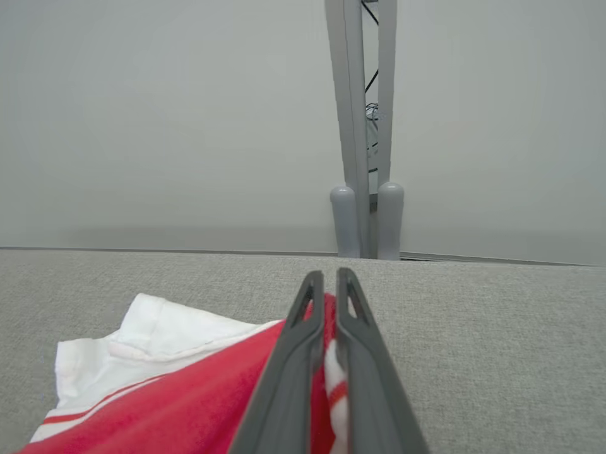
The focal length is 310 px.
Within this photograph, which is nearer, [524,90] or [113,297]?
[113,297]

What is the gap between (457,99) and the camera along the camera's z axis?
1.121 ft

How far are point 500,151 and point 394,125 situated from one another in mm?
139

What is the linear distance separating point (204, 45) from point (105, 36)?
116 mm

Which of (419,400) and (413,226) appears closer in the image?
(419,400)

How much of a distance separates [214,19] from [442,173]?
1.071 ft

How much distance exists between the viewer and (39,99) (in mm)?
433

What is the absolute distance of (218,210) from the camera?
1.762 feet

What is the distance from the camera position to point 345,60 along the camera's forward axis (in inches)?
13.34

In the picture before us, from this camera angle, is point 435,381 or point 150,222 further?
point 150,222

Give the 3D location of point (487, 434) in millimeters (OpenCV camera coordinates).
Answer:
(97, 110, 155)

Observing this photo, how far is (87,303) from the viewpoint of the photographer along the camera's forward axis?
0.259m

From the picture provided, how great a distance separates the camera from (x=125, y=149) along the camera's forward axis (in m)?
0.473

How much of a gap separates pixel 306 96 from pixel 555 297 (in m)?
0.317

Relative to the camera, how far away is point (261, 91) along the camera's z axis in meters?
0.375

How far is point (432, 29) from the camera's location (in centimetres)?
30.0

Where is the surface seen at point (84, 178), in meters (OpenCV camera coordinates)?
(-0.361, -0.081, 0.530)

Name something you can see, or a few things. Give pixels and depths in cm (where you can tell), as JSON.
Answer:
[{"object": "grey metal post", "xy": [360, 158], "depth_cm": 41.6}, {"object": "garment", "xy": [187, 403]}]
